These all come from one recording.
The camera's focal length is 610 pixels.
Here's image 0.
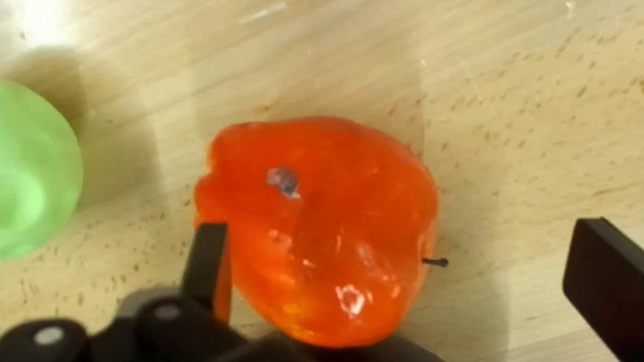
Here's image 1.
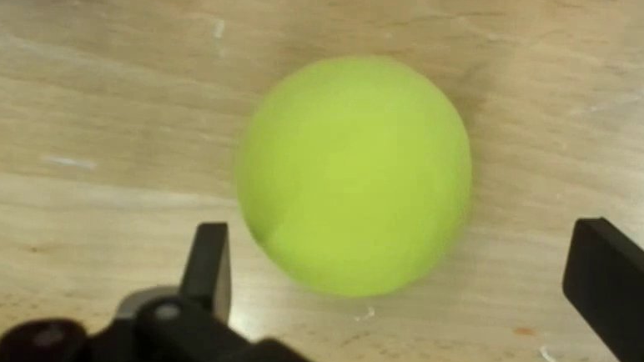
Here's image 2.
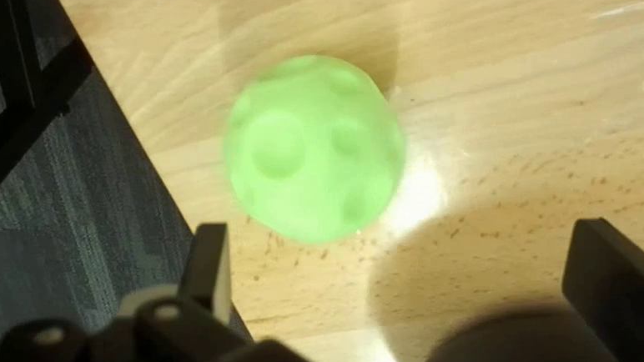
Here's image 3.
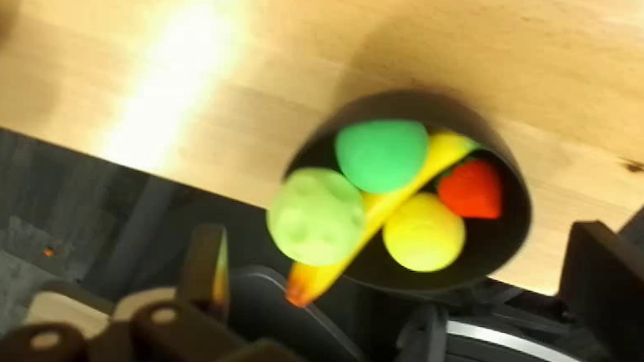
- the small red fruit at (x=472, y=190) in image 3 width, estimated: 0.045 m.
